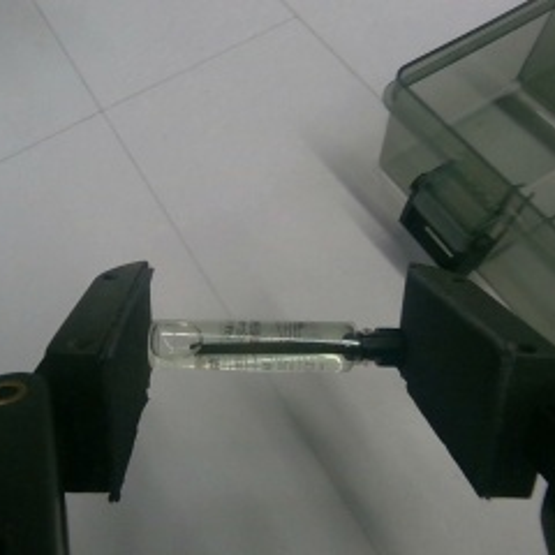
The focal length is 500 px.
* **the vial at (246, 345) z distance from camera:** 8.5cm
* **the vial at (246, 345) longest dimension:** 3.6cm
